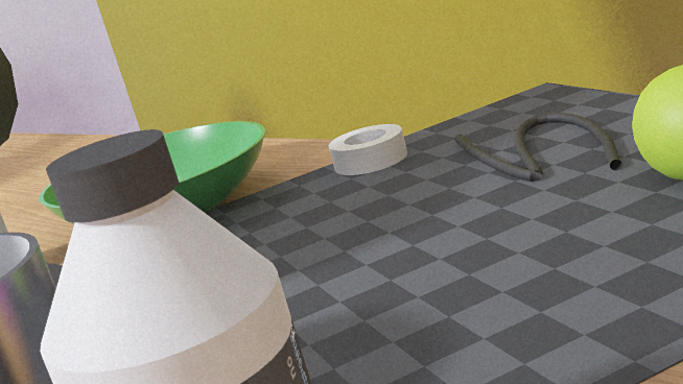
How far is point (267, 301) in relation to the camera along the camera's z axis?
0.224m

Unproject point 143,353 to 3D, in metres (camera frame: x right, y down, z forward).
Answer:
(-0.046, 0.037, 0.207)

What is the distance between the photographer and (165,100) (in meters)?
1.500

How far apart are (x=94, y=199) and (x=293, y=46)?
3.367 ft

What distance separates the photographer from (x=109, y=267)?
0.699 ft

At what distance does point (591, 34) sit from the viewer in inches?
35.43

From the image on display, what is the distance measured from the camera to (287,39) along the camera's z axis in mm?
1221

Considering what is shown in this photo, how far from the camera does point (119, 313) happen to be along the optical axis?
210 mm

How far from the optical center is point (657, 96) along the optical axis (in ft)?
1.519

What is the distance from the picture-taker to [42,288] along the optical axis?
31.2cm

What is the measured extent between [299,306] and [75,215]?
25.2 cm

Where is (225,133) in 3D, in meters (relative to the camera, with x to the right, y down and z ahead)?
(-0.094, -0.048, 0.723)

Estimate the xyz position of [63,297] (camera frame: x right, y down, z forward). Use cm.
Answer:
(-6.9, 2.6, 22.0)

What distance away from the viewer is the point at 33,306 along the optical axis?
1.000 feet
